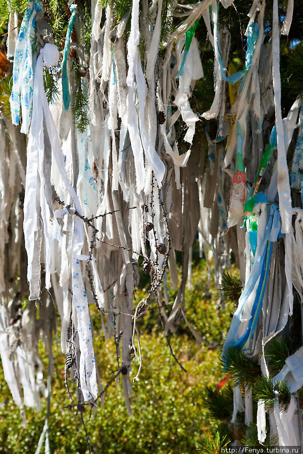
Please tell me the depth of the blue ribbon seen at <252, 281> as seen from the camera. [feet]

It's about 4.5 feet away.

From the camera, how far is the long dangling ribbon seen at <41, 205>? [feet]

Its depth is about 4.0 feet.

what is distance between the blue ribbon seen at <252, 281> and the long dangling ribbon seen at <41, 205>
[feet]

Straight line: 1.5 feet.

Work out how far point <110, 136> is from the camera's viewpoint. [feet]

Depth: 4.5 feet.

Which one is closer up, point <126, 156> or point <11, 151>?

Point <126, 156>, it seems.

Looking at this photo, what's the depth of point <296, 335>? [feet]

Somewhere near 4.8 feet.

